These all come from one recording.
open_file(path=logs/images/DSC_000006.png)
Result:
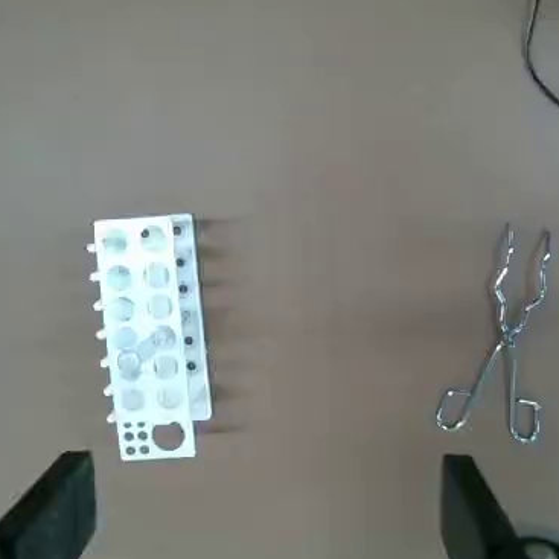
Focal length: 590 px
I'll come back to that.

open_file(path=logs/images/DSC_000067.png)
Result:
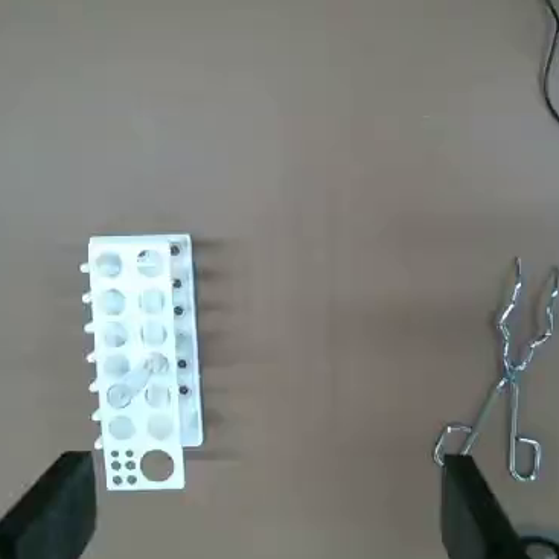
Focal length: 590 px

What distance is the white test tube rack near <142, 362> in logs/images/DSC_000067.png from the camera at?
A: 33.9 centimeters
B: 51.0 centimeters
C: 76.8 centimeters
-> B
